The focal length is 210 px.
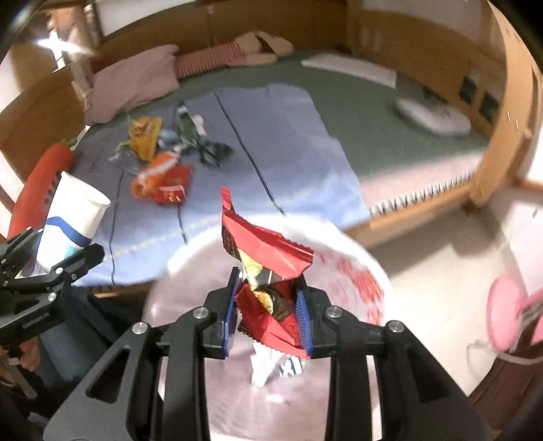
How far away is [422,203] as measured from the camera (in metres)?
0.375

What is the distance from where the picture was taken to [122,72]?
683 mm

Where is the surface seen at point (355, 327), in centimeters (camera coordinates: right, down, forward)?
(3.2, 4.0, 6.6)

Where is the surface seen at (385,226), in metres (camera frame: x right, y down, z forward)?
(0.230, 0.011, 0.370)

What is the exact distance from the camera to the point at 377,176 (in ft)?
1.261

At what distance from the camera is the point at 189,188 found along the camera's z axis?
0.387m

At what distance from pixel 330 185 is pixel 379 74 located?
987 millimetres

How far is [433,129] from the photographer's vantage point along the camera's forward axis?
0.449 m

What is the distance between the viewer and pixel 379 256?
0.664 metres

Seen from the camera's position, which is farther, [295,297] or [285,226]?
[285,226]

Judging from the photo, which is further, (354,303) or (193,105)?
(193,105)

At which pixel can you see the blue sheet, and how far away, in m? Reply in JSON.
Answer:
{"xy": [288, 136], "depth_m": 0.455}

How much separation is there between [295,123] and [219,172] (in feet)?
0.769

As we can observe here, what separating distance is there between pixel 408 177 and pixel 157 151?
61.6 cm

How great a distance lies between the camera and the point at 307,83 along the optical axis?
2.231ft

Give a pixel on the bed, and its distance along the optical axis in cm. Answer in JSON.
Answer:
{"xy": [390, 136], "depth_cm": 46.2}

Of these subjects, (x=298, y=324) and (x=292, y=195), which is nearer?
(x=298, y=324)

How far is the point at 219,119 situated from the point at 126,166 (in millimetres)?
295

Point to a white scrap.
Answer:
[267,367]

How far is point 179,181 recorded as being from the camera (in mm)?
371

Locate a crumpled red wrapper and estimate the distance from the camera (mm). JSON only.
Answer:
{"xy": [265, 251], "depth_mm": 95}
